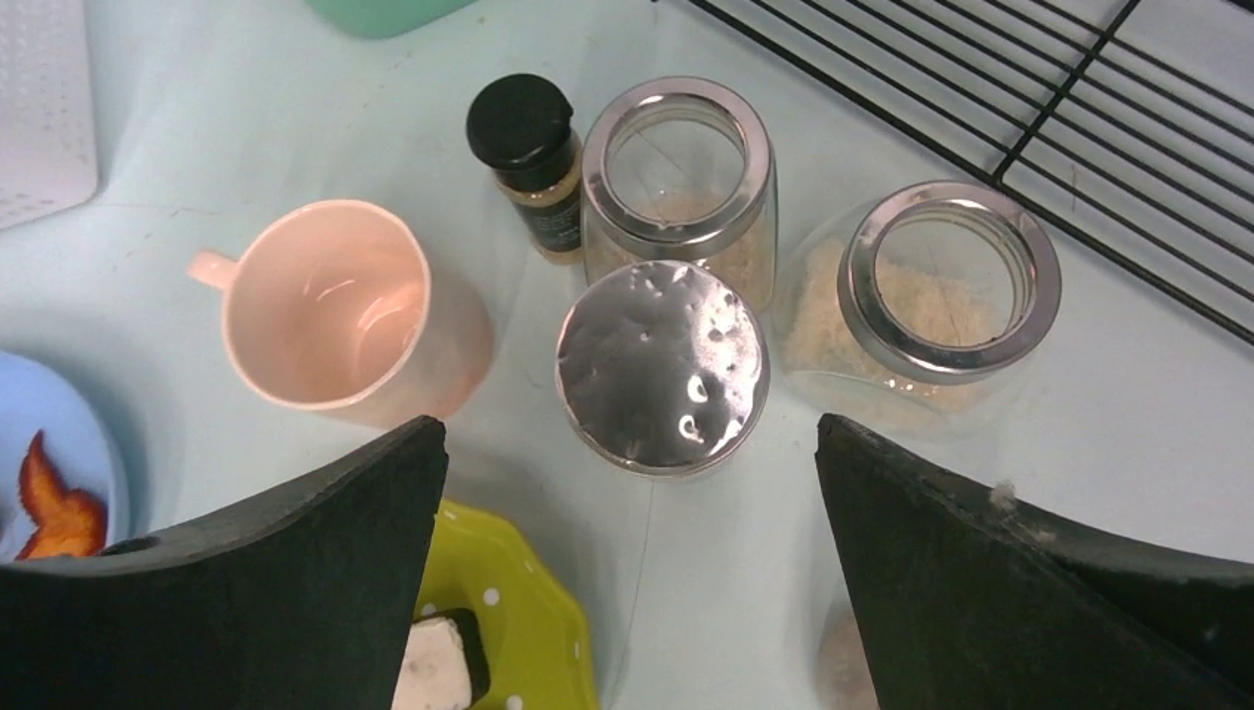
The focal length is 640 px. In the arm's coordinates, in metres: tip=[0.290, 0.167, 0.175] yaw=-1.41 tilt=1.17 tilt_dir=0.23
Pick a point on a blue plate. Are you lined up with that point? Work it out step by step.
Blue plate: at (45, 406)
Going straight down, the gripper lands at: (637, 439)
Offset right in the picture ≈ -0.338 m
Offset up in the picture ≈ 0.041 m
Picture right, in the arm's axes = (cos(yaw), sin(yaw)) = (cos(-1.41), sin(-1.41)) = (0.160, -0.987)
Picture up, in the arm's axes = (-sin(yaw), cos(yaw)) = (0.987, 0.160)
Move = offset right × picture right + offset up × picture up = -0.338 × (0.160, -0.987) + 0.041 × (0.987, 0.160) = (-0.014, 0.340) m
New position = tip + move = (0.290, 0.167) + (-0.014, 0.340) = (0.276, 0.507) m
Distance to move = √((-0.014)² + 0.340²) = 0.340 m
Lined up (within 0.02 m)? 0.340 ≥ 0.02, so no
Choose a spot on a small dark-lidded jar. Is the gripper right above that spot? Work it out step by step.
Small dark-lidded jar: at (524, 141)
Going straight down, the gripper lands at: (637, 439)
Offset right in the picture ≈ -0.048 m
Offset up in the picture ≈ 0.117 m
Picture right, in the arm's axes = (cos(yaw), sin(yaw)) = (cos(-1.41), sin(-1.41)) = (0.160, -0.987)
Picture up, in the arm's axes = (-sin(yaw), cos(yaw)) = (0.987, 0.160)
Move = offset right × picture right + offset up × picture up = -0.048 × (0.160, -0.987) + 0.117 × (0.987, 0.160) = (0.108, 0.066) m
New position = tip + move = (0.290, 0.167) + (0.108, 0.066) = (0.398, 0.233) m
Distance to move = √(0.108² + 0.066²) = 0.127 m
Lined up (within 0.02 m)? 0.127 ≥ 0.02, so no
